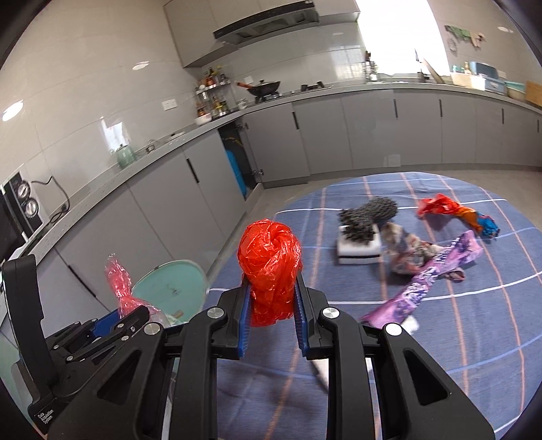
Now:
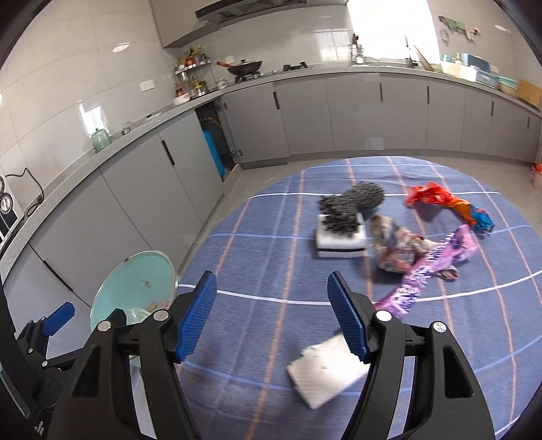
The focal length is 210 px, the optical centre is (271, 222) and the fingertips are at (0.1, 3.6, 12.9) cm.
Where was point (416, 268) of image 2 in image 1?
[425, 270]
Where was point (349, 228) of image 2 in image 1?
[366, 237]
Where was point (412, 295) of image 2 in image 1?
[421, 291]
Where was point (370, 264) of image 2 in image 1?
[385, 269]
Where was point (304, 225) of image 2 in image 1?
[326, 237]
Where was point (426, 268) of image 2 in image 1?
[434, 268]
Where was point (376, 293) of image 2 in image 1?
[390, 293]
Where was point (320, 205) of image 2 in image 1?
[340, 217]
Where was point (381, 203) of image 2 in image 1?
[395, 215]
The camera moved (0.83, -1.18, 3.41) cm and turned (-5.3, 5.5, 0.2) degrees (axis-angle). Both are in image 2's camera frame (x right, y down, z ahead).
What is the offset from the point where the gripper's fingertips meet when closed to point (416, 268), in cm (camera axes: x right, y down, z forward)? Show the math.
Same point in image 1: (425, 270)
Lens distortion: too large to triangulate
Depth: about 16.8 cm
Right of the camera: about 14.4 cm
Down from the camera: about 4.6 cm
Offset = (right, down, depth) - fingertips = (14.4, 4.6, 16.8) - (0.1, 3.6, 12.9) = (14.3, 1.0, 3.9) cm
Between the fingers? no
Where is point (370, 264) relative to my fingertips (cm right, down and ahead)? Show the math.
Same point in image 1: (385, 269)
Lens distortion: too large to triangulate
Depth: about 22.1 cm
Right of the camera: about 11.5 cm
Down from the camera: about 4.8 cm
Offset = (right, down, depth) - fingertips = (11.5, 4.8, 22.1) - (0.1, 3.6, 12.9) = (11.4, 1.2, 9.2) cm
Between the fingers? no
